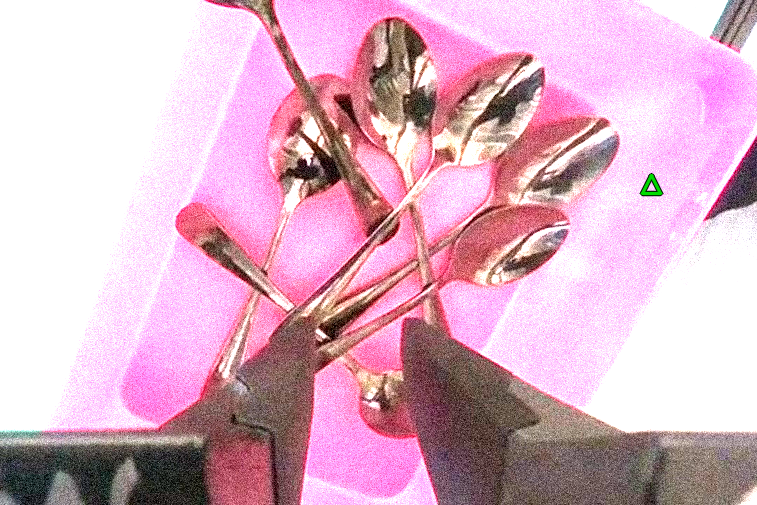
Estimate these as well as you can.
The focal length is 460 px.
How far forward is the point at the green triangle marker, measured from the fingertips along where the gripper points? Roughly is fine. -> 8 centimeters from the fingertips.
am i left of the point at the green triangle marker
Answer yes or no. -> yes
